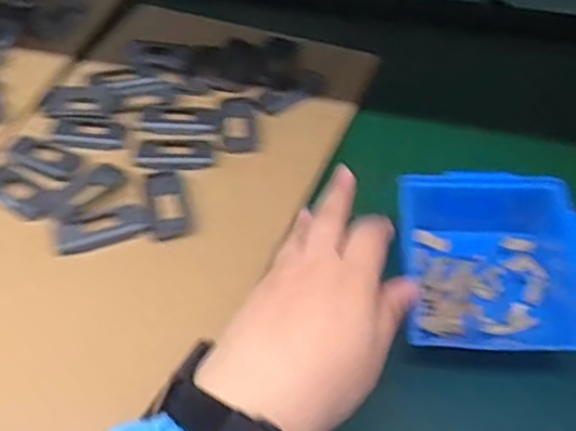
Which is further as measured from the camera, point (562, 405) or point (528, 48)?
point (528, 48)

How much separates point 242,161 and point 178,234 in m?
0.098

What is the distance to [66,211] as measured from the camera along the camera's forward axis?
56.6cm

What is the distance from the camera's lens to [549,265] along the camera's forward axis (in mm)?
527

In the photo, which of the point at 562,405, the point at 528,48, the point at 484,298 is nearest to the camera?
the point at 562,405

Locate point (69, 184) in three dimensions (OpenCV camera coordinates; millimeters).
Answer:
(-194, -28, 586)

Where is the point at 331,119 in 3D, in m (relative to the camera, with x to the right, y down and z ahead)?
(0.042, -0.093, 0.637)

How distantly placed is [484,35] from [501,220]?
33.3cm

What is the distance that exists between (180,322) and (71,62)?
0.340m

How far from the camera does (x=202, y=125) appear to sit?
63.6cm

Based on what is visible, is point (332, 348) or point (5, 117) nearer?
point (332, 348)

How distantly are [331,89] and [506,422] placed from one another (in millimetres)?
380

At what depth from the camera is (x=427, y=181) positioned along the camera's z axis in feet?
1.682

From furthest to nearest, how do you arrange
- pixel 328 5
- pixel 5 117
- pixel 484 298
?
pixel 328 5 → pixel 5 117 → pixel 484 298

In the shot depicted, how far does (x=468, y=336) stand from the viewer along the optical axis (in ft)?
1.582

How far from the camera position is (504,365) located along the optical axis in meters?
0.461

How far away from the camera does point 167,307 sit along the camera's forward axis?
527 mm

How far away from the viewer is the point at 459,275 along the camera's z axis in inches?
20.28

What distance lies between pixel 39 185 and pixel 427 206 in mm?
340

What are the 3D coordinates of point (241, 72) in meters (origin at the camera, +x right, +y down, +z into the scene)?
(-0.048, -0.149, 0.683)

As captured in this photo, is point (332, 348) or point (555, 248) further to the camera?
point (555, 248)

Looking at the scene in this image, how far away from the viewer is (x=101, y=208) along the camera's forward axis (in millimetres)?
569

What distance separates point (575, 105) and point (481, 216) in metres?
0.307
